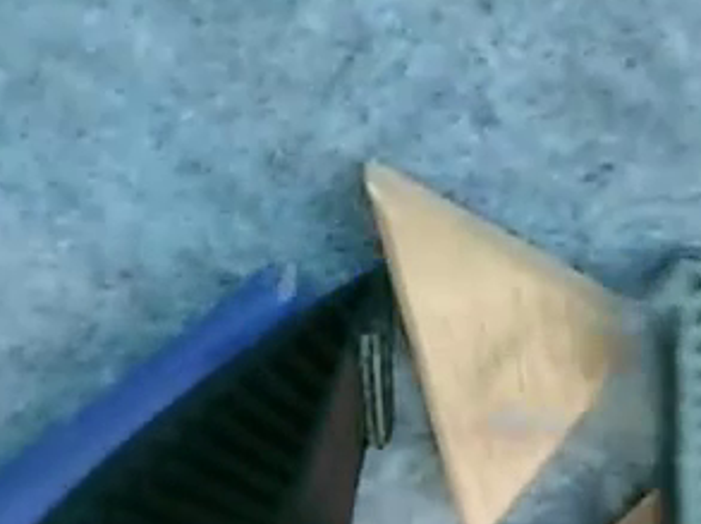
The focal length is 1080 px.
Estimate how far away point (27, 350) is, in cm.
12.1
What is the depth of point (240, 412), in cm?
10.3
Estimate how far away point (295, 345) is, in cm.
11.2
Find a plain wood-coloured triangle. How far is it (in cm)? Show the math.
Pixel: (515, 333)
Opposite edges: (415, 356), (615, 299)
Apparent size = √((615 − 415)² + (356 − 299)²) = 208 px
Physical size ≈ 2.3 cm
Depth = focal length × physical size ÷ apparent size = 1080 × 2.3 ÷ 208 = 11.9 cm
